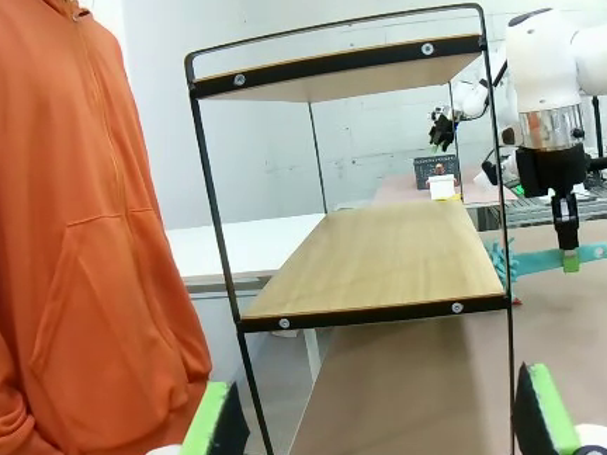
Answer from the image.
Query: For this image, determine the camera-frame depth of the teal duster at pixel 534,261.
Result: roughly 63.4 cm
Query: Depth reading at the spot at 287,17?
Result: roughly 348.8 cm
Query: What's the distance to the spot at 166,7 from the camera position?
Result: roughly 228.2 cm
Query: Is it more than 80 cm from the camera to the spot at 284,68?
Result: no
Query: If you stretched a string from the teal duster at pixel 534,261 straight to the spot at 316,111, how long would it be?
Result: roughly 311.2 cm
